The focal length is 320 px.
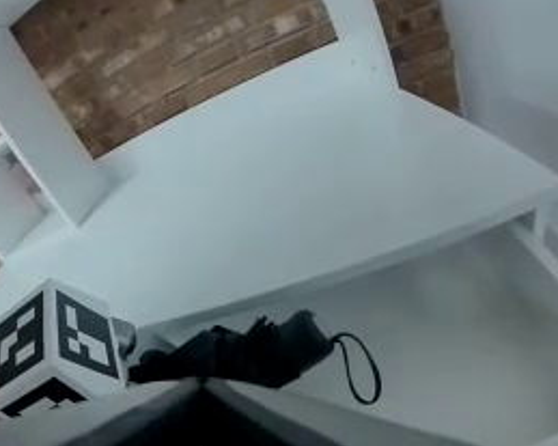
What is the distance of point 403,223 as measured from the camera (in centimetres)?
29.5

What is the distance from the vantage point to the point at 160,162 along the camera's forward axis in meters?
0.765

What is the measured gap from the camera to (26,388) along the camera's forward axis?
130mm

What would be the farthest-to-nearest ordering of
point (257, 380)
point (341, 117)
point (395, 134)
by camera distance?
1. point (341, 117)
2. point (395, 134)
3. point (257, 380)

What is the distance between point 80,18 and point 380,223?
0.863 metres

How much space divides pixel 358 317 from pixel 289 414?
323mm

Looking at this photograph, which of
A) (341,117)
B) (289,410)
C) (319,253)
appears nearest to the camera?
(289,410)

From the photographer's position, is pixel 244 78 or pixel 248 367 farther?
pixel 244 78

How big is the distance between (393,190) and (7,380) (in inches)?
14.18

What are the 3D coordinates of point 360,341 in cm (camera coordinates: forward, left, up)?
(34.7, -9.1, -12.7)

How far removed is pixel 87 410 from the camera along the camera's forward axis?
0.229 ft

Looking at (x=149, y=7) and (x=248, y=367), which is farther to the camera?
(x=149, y=7)

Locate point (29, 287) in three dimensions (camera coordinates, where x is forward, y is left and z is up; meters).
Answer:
(0.490, 0.466, -0.128)

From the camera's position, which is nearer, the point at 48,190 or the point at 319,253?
the point at 319,253

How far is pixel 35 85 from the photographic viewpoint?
1.992ft

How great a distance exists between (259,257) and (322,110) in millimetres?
384

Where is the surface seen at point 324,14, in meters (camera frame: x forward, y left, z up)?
(0.746, -0.132, 0.520)

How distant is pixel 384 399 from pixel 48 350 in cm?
29.6

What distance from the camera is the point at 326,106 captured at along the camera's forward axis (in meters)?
0.615

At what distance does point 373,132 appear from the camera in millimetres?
459

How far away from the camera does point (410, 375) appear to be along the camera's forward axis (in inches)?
12.13

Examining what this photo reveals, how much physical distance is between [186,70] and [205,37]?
0.098 m

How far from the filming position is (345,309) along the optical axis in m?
0.401
